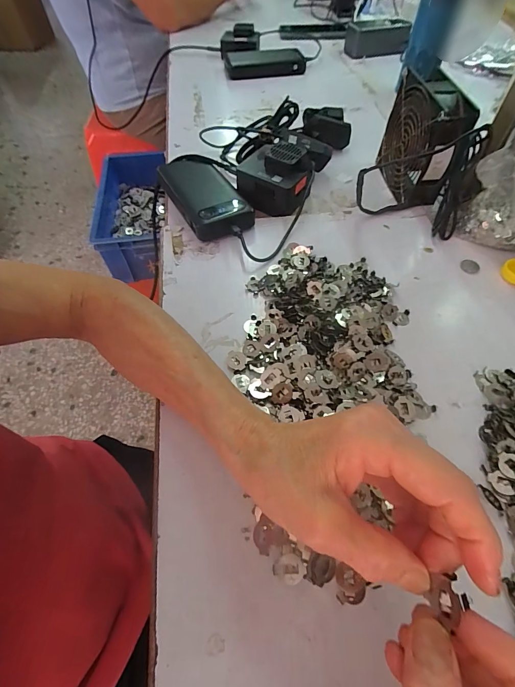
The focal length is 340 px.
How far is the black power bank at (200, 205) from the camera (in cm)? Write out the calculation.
Opposite edges: (175, 160), (229, 235)
Real size ≈ 11.4 cm
Size in pixels = √((229 − 175)² + (235 − 160)²) = 92 px
Distance from the camera = focal length × real size ÷ size in pixels = 340 × 11.4 ÷ 92 = 42.1 cm
